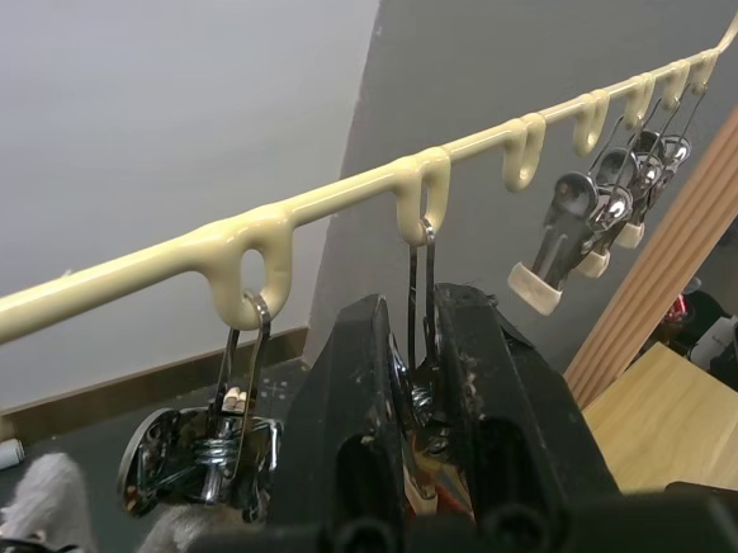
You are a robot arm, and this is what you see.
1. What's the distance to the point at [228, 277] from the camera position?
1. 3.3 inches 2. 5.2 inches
1
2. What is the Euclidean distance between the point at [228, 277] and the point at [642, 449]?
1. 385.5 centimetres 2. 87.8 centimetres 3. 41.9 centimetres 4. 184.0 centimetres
3
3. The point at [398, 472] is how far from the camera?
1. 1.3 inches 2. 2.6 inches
2
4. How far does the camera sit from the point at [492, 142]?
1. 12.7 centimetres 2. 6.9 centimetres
1
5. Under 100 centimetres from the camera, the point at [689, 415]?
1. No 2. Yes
2
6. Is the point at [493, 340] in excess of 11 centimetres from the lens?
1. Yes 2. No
2
